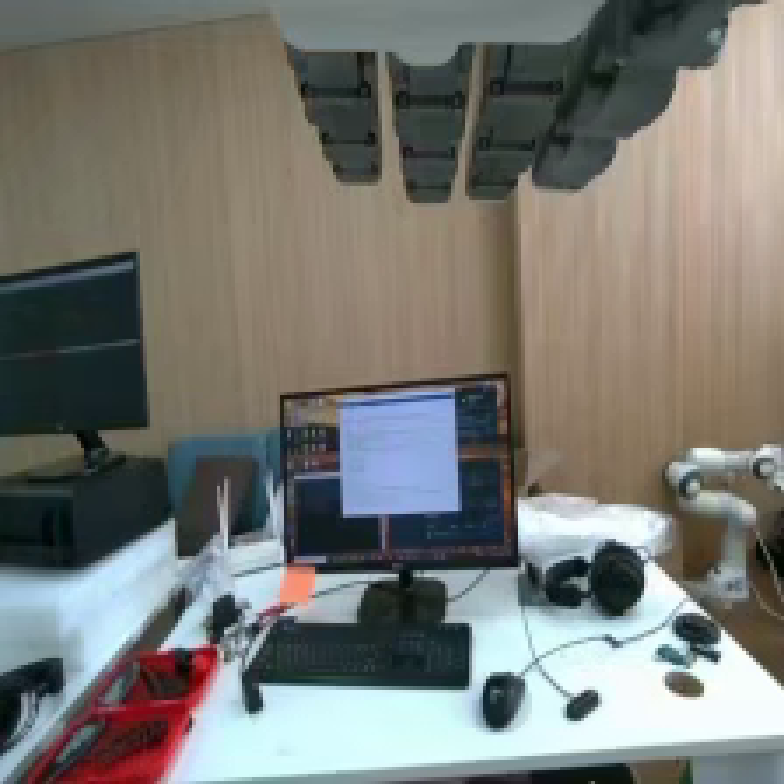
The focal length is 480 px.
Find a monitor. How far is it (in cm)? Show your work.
Position in the image: (407, 481)
Edges: (286, 505), (514, 494)
Apparent size = sqrt((514 - 286)^2 + (505 - 494)^2) = 228 px
Actual size ≈ 52.0 cm
Distance from the camera = focal length * actual size / apparent size = 480 * 52.0 / 228 = 109.5 cm
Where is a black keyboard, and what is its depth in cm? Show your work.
Position in the image: (327, 656)
Edges: (261, 652), (470, 656)
Apparent size = sqrt((470 - 261)^2 + (656 - 652)^2) = 209 px
Actual size ≈ 42.4 cm
Distance from the camera = focal length * actual size / apparent size = 480 * 42.4 / 209 = 97.4 cm
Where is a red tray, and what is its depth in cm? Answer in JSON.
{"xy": [166, 719], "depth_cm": 82.6}
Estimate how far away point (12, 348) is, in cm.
123.3
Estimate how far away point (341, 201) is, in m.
2.57
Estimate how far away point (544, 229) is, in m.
2.41
